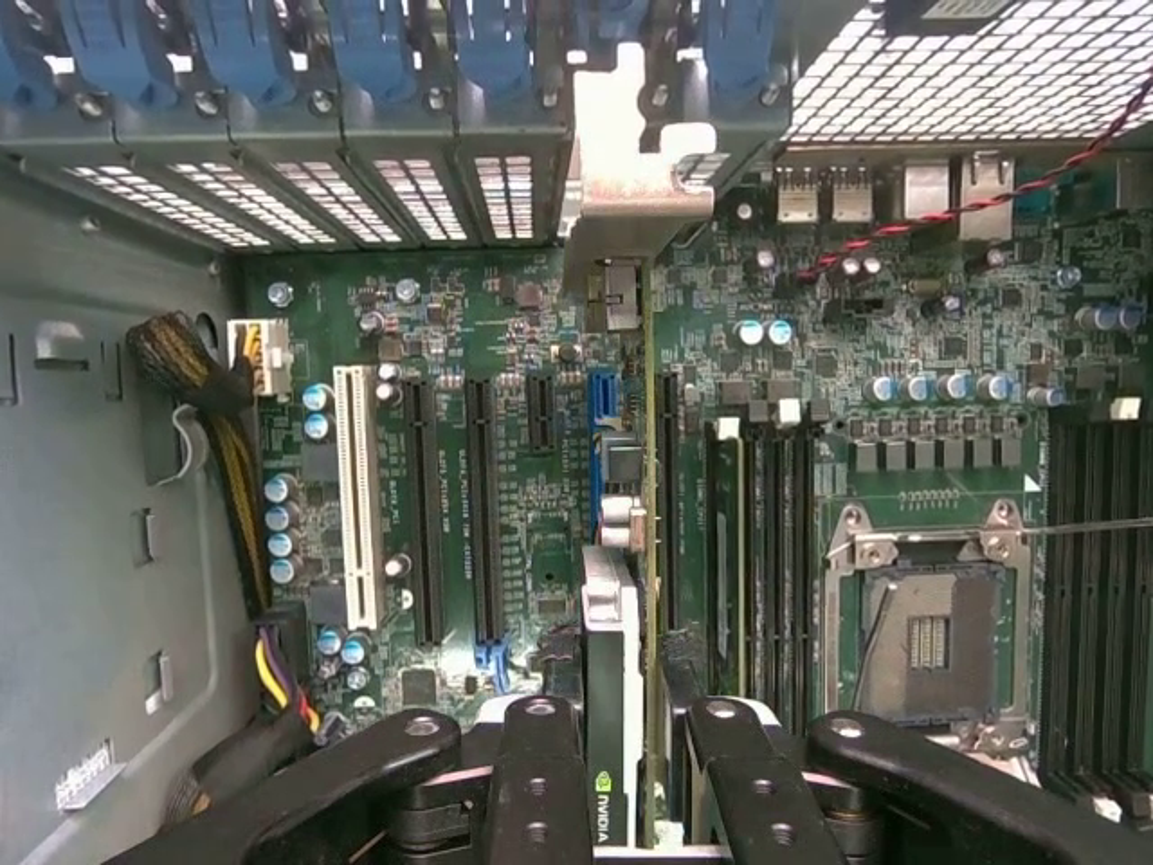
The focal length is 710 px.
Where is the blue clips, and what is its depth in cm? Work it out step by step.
Pixel: (363, 44)
Edge pixels: (336, 55), (407, 46)
Size in the image = sqrt((407 - 336)^2 + (55 - 46)^2) = 72 px
Physical size: about 1.2 cm
Distance from the camera = focal length * physical size / size in the image = 710 * 1.2 / 72 = 11.8 cm
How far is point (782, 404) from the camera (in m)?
0.23
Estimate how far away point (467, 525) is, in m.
0.24
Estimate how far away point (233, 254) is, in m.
0.23
